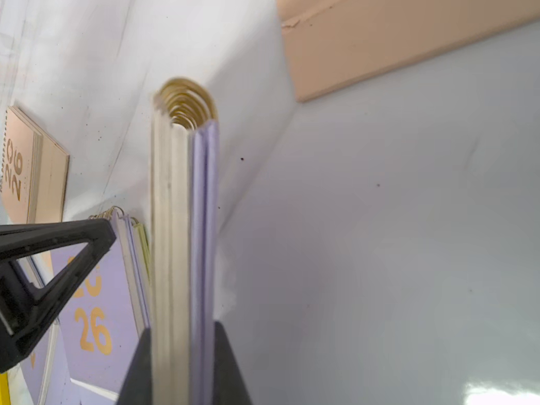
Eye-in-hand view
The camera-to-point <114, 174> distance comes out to 296 millimetres.
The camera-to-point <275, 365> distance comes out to 213 millimetres.
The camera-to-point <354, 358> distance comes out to 187 millimetres.
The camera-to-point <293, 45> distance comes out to 183 millimetres.
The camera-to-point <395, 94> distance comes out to 162 millimetres.
